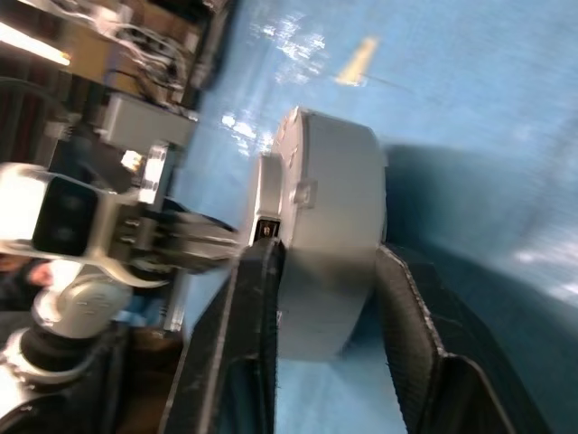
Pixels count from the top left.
* **estimated depth of point (503,108):** 10.0 centimetres
* **depth of point (491,342):** 6.2 centimetres
* **distance from point (491,342) to point (521,186):** 4.8 centimetres
* **point (521,186) camera range:** 9.0 centimetres
